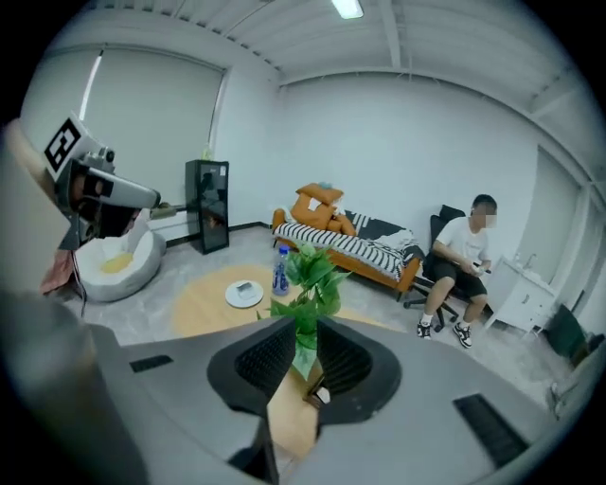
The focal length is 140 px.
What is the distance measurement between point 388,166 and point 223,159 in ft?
7.212

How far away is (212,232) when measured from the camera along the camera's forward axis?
1544mm

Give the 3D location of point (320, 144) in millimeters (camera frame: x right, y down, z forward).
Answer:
(241, -1453, 1843)

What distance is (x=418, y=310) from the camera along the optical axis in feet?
3.763

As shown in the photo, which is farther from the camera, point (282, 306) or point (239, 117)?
point (239, 117)

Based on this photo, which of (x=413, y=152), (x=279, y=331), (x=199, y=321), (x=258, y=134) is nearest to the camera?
(x=279, y=331)

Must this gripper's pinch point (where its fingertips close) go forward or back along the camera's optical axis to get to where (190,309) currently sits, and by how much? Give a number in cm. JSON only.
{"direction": "forward", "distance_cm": 30.6}

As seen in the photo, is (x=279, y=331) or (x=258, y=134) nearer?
(x=279, y=331)

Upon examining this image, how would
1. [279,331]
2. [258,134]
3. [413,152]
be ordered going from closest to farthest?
[279,331], [413,152], [258,134]

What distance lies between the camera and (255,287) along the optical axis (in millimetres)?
580

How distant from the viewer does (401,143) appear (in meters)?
1.321

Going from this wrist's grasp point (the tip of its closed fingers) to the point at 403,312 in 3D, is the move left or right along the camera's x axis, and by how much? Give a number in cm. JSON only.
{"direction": "right", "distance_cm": 95.5}

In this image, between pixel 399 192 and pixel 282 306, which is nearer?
pixel 282 306

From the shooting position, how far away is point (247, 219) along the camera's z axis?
2465mm

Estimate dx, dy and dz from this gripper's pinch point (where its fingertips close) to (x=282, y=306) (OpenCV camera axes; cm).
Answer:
(-4.0, 8.5, 19.3)

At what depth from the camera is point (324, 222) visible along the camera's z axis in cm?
173.4

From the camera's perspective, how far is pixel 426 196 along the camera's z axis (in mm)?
1343

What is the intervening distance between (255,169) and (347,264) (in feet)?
6.819

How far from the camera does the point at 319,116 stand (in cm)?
171.3

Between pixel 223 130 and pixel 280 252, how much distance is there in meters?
2.128

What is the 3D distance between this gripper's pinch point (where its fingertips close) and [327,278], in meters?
0.229

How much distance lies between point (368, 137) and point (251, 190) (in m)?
1.956

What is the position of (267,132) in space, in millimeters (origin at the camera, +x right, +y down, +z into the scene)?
(-621, -1902, 2039)

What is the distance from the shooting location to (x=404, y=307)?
1182mm

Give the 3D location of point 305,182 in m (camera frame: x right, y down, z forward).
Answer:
(0.021, -0.961, 2.135)

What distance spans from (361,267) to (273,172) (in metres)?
2.154

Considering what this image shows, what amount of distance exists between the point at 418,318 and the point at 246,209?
2.778m
